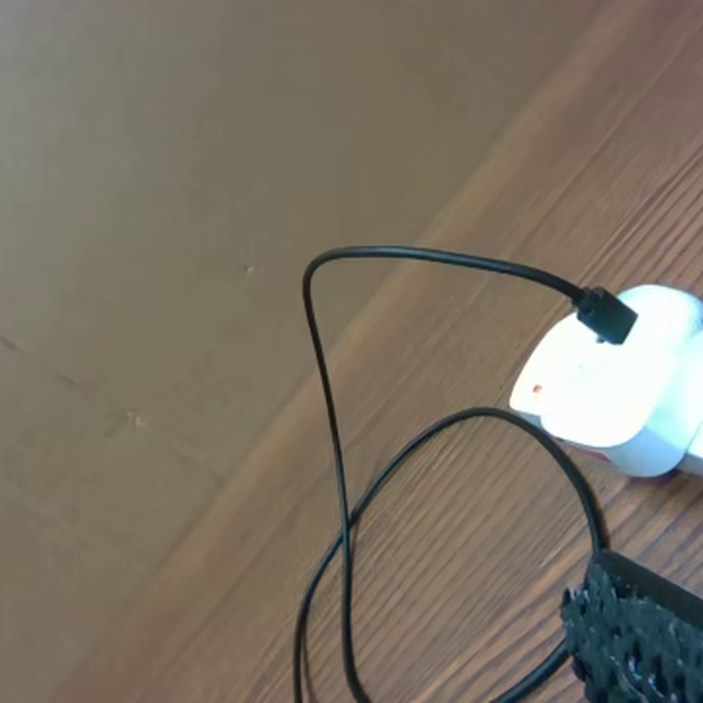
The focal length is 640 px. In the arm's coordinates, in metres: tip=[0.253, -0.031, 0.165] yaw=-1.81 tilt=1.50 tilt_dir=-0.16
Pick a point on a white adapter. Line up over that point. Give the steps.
White adapter: at (621, 381)
Going straight down, the gripper lands: right of the picture
Error right in the picture ~ 0.037 m (measured parallel to the ground, though from here the point appears left of the landing spot)
Error up in the picture ~ 0.138 m
Picture right, in the arm's axes = (cos(yaw), sin(yaw)) = (cos(-1.81), sin(-1.81)) = (-0.237, -0.972)
Picture up, in the arm's axes = (-sin(yaw), cos(yaw)) = (0.972, -0.237)
Move = error right * picture right + error up * picture up = 0.037 * (-0.237, -0.972) + 0.138 * (0.972, -0.237) = (0.125, -0.069) m
New position = tip + move = (0.253, -0.031) + (0.125, -0.069) = (0.378, -0.100) m
Length of the move = sqrt(0.125**2 + (-0.069)**2) = 0.143 m
Lined up already (within 0.02 m)? 0.143 >= 0.02, so no
